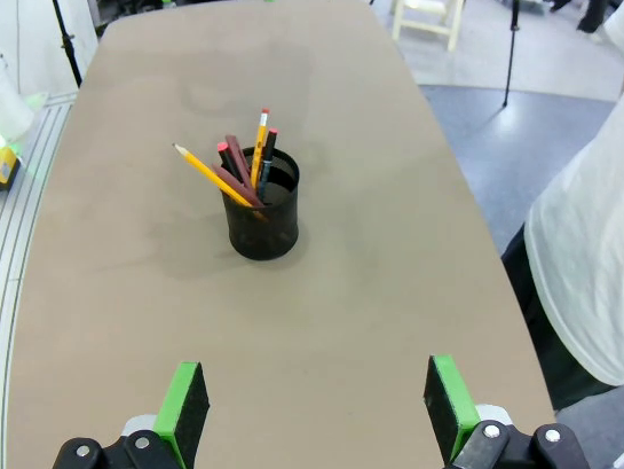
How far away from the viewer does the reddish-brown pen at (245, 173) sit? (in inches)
It's about 15.9 in away.
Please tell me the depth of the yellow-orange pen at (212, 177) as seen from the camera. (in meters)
Around 0.384 m.
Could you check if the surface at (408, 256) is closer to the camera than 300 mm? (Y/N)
N.
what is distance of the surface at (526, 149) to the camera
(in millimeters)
The surface at (526, 149) sits about 2036 mm away.
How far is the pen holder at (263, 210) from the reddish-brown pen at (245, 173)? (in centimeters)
Roughly 4.1 cm in a straight line.
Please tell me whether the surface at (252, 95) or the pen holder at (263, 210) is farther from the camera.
My answer is the surface at (252, 95).
